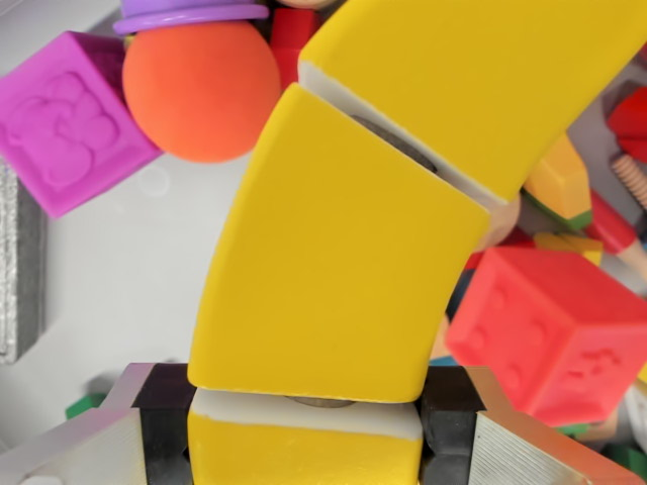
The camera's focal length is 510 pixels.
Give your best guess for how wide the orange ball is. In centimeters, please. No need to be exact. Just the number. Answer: 6
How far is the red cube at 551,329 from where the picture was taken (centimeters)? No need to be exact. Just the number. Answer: 19
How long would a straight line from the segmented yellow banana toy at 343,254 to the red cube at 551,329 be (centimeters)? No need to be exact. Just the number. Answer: 14
